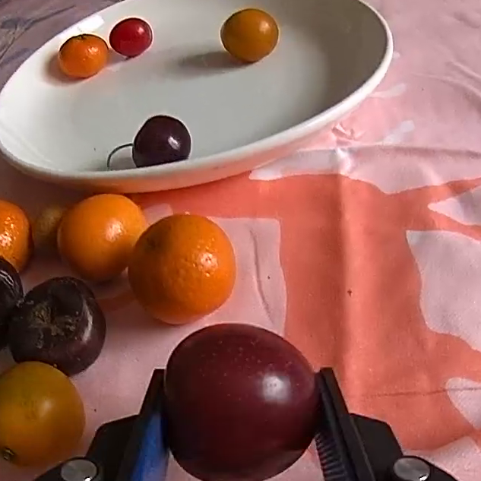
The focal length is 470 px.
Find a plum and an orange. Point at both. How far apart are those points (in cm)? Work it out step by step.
Plum: at (242, 400), depth ≈ 9.9 cm
Orange: at (183, 264), depth ≈ 16.0 cm
Offset in the image plane ≈ 3.6 cm
Depth offset = 16.0 − 9.9 = 6.1 cm
Straight-line distance = √(offset in the image plane² + depth offset²) = √(3.6² + 6.1²) = 7.1 cm
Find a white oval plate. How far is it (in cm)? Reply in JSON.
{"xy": [56, 126], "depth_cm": 27.7}
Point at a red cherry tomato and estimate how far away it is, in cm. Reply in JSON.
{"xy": [132, 33], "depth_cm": 30.7}
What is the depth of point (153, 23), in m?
0.34
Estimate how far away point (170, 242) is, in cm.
16.3
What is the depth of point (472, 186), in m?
0.20
